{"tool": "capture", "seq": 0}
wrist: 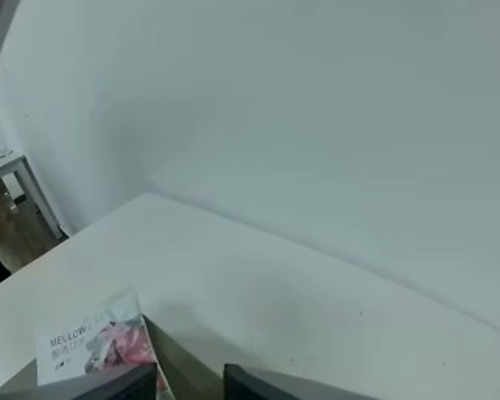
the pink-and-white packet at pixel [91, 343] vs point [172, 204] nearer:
pink-and-white packet at pixel [91, 343]
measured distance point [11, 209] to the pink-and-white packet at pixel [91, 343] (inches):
144.6
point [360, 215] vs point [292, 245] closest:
point [360, 215]
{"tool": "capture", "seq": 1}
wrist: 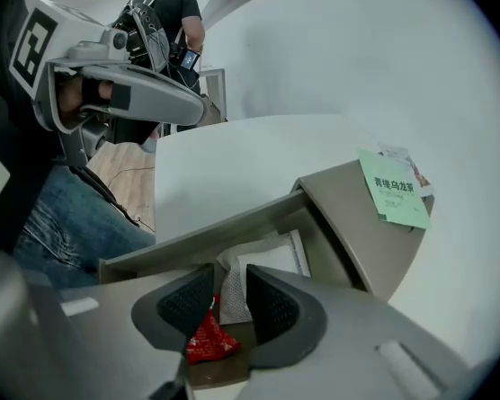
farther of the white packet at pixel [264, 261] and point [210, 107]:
point [210, 107]
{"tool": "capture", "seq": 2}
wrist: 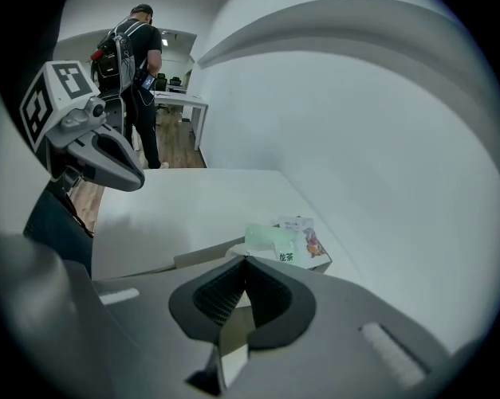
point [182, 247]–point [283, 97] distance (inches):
27.3
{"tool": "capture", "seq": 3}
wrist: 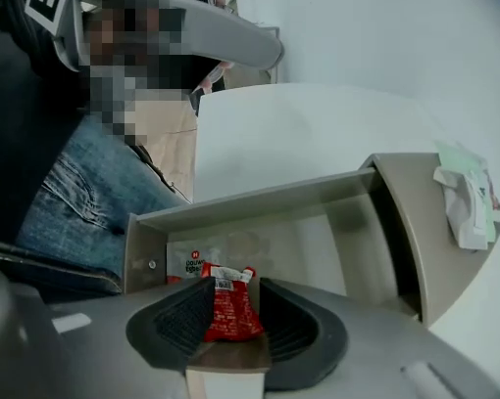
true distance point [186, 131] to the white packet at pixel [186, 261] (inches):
65.7
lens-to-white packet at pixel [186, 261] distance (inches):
5.1
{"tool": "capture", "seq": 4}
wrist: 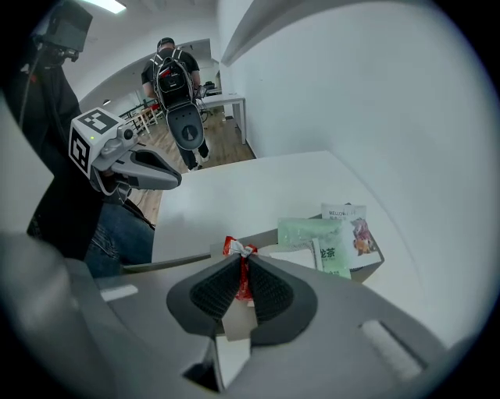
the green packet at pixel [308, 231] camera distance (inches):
5.6
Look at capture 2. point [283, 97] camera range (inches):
18.2
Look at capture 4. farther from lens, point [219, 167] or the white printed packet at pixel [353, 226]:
point [219, 167]
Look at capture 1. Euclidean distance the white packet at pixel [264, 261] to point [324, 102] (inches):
25.3
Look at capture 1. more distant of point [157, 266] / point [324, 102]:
point [324, 102]
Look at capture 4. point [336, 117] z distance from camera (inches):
12.5
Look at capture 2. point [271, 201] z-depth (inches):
14.3
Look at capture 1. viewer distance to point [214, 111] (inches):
84.3
